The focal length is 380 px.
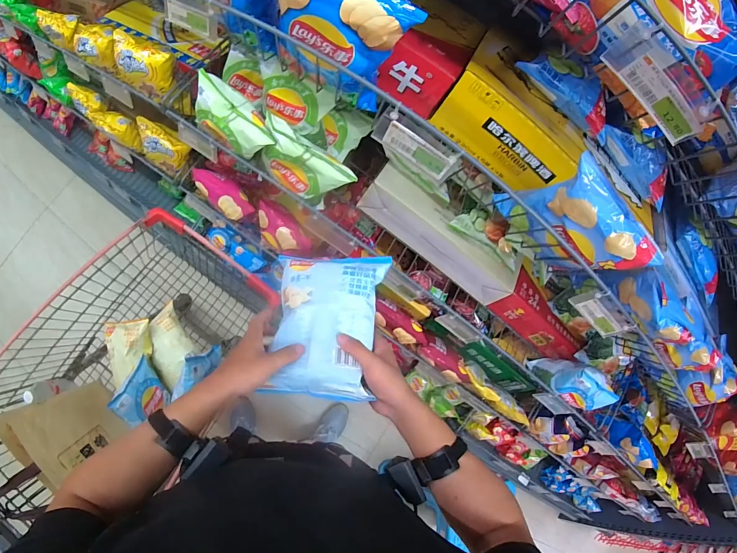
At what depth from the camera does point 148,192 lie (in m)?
1.164

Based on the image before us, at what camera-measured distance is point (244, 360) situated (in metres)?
0.419

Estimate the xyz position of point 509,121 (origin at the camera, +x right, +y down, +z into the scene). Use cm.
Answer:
(19.2, -19.9, 44.6)

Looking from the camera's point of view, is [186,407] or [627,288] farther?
[627,288]

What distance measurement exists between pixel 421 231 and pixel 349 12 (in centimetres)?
48.5

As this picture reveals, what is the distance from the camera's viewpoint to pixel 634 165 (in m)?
0.463

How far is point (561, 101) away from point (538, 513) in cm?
165.3

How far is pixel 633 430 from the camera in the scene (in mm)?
713

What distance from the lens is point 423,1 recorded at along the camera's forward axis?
1.672 ft

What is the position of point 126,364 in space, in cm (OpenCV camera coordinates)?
(-55.6, 20.9, 73.9)

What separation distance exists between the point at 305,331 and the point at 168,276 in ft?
2.016

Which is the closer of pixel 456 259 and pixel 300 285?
pixel 300 285

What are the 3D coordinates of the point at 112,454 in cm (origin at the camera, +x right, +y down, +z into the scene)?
(-26.4, 19.3, 30.5)

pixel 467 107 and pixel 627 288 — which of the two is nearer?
pixel 627 288

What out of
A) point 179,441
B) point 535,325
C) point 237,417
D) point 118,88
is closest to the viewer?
point 179,441

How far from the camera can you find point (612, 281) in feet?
1.452

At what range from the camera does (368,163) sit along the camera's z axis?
89.6 cm

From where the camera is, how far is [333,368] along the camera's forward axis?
0.465 m

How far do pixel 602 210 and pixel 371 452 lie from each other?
4.188 feet

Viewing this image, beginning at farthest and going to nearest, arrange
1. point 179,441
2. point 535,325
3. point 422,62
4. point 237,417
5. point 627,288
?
point 237,417
point 535,325
point 422,62
point 627,288
point 179,441

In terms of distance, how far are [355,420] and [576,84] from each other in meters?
1.280

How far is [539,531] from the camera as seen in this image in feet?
4.549

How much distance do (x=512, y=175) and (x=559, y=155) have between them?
82mm
